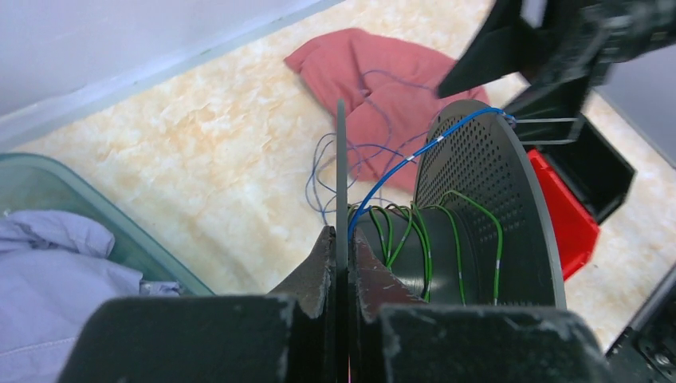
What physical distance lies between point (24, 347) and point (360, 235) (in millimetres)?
358

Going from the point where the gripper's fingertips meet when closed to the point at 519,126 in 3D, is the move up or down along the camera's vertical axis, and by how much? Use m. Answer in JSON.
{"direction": "up", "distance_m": 0.070}

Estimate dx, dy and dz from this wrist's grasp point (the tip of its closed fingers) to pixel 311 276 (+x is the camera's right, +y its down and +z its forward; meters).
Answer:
(-0.009, 0.003, -0.058)

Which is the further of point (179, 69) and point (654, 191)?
point (654, 191)

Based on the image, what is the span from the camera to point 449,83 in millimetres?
323

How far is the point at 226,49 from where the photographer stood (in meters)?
0.554

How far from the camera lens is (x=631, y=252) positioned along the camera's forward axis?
554 mm

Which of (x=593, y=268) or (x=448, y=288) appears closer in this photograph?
(x=448, y=288)

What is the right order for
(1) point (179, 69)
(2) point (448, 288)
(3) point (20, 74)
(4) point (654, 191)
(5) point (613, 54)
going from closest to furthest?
1. (2) point (448, 288)
2. (5) point (613, 54)
3. (3) point (20, 74)
4. (1) point (179, 69)
5. (4) point (654, 191)

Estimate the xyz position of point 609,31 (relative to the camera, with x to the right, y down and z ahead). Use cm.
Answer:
(15.8, -9.5, 20.2)

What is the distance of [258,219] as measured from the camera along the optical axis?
1.538 feet

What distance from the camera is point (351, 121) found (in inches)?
18.94

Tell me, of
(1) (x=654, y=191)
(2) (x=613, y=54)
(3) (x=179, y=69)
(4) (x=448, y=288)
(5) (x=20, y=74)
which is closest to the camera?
(4) (x=448, y=288)

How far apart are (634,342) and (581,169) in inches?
10.54

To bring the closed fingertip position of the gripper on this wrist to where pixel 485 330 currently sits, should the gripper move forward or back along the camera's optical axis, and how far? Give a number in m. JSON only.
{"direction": "back", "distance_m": 0.118}

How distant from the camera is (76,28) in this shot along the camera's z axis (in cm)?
41.5

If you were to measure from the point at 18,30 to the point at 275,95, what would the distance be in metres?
0.301

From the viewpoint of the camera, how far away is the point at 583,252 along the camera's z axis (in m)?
0.487

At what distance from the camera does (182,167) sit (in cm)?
47.4

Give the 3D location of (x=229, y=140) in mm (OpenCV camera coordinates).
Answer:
(-166, -73, 499)

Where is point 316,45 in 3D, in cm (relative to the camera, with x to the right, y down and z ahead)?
(-4.6, -24.2, 56.9)

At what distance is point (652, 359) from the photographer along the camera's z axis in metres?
0.487

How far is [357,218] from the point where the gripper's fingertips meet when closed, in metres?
0.020

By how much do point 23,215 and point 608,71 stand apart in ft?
1.883

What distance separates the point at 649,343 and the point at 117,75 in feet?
2.852

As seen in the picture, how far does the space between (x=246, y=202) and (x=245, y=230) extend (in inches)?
1.54

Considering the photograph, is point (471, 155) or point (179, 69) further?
point (179, 69)
